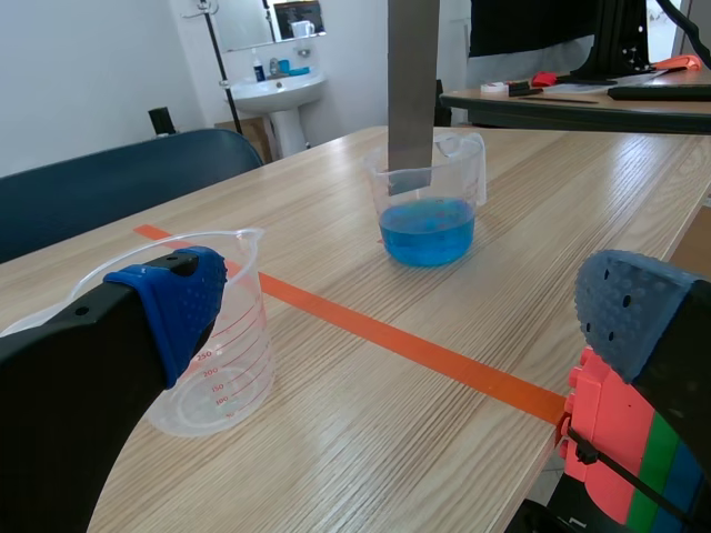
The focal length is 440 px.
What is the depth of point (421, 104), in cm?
33.0
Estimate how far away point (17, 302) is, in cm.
41.3
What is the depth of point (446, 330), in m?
0.283
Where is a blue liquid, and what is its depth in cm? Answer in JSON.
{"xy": [428, 232], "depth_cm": 33.6}
